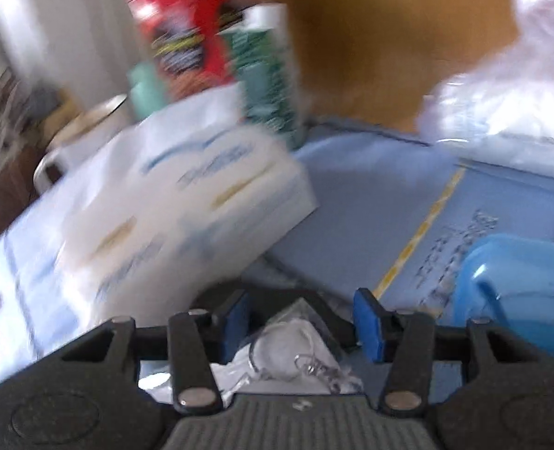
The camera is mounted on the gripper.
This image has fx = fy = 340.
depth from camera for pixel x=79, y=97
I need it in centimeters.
About 55.3 centimeters
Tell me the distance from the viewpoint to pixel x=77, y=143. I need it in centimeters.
About 29.3 centimeters
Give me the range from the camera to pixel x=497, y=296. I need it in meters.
About 0.131 meters
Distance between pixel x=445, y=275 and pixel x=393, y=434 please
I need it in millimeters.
About 152 millimeters
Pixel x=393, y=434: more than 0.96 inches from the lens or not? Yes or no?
Yes
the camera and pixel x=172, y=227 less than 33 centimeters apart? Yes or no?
Yes
